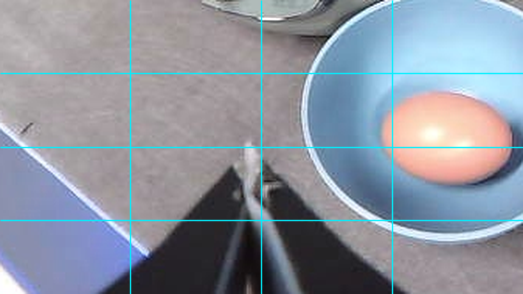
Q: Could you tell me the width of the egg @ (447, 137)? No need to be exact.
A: 6 centimetres
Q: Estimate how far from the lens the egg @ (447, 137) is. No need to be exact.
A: 32 centimetres
